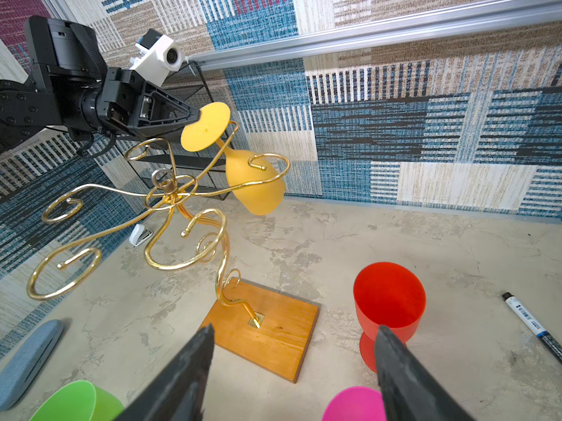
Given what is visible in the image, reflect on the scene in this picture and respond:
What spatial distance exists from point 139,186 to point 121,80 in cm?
68.7

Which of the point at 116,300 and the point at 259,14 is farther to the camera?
the point at 116,300

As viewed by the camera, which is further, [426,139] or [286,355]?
[426,139]

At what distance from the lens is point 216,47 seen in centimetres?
56.3

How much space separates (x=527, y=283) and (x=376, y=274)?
320 millimetres

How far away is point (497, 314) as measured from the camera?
378mm

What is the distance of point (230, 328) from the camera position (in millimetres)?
460

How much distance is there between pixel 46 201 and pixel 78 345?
0.378m

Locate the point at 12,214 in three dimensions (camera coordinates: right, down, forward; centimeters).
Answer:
(-66.2, 0.8, 62.4)

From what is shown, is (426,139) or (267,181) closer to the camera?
(267,181)

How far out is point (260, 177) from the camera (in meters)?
0.351

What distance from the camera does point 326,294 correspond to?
482 mm

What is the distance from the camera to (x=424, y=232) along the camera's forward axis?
0.525 m

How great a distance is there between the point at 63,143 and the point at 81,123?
503 mm

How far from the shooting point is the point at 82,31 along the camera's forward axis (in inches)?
12.35

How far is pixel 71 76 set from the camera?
313 mm

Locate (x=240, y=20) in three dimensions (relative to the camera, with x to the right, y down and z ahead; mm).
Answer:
(-85, -377, 501)

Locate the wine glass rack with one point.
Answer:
(281, 339)
